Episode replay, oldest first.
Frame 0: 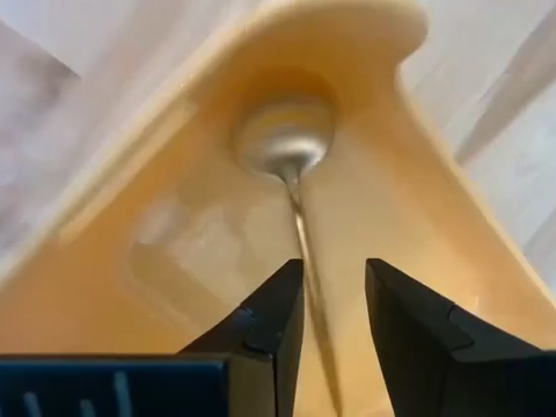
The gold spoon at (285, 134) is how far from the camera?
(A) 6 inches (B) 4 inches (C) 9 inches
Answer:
A
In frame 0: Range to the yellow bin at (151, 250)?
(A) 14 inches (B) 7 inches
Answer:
B
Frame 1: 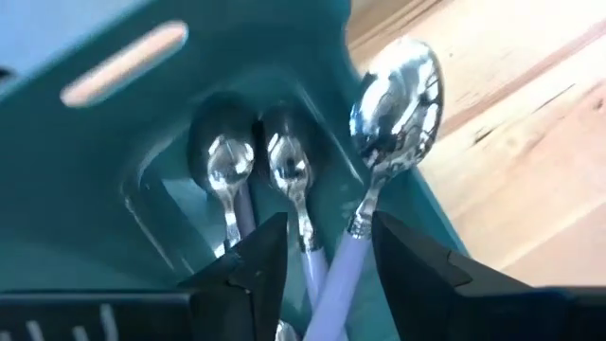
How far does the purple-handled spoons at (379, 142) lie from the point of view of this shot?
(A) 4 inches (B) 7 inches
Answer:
A
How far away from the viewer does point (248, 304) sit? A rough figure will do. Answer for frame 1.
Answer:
2 inches
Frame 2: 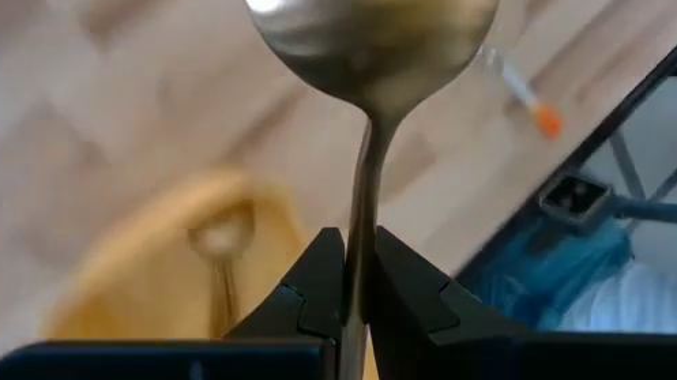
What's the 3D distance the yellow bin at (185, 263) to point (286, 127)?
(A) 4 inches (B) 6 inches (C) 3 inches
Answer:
A
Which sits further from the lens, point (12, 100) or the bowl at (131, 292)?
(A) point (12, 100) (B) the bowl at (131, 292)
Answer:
B
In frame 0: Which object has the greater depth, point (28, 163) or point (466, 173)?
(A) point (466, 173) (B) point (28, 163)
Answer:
A
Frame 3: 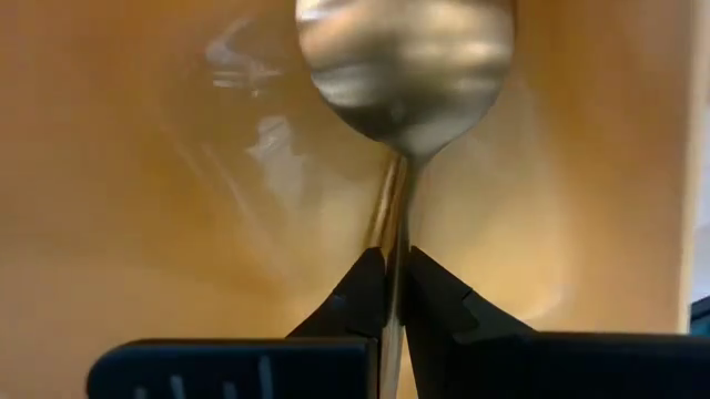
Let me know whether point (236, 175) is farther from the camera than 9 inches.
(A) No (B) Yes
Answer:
A
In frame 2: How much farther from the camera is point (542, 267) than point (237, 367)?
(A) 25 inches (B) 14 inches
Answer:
B
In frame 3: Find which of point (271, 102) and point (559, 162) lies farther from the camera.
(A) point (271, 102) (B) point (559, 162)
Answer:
B
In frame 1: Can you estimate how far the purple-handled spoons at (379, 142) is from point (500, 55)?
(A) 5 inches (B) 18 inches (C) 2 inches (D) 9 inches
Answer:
A
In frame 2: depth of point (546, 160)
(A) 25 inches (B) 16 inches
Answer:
B
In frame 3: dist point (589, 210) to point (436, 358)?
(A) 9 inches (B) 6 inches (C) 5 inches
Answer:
C
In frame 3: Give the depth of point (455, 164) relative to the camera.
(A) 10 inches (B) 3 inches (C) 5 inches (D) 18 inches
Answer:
C
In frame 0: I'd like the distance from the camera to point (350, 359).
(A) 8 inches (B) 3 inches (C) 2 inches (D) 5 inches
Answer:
A
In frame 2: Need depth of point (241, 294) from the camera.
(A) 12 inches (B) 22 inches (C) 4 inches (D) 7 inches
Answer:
A
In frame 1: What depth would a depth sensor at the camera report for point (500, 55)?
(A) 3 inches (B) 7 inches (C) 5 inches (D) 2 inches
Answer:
B
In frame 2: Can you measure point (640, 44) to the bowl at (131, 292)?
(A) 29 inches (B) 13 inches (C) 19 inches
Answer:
C
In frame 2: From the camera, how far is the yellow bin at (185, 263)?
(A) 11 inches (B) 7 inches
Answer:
A
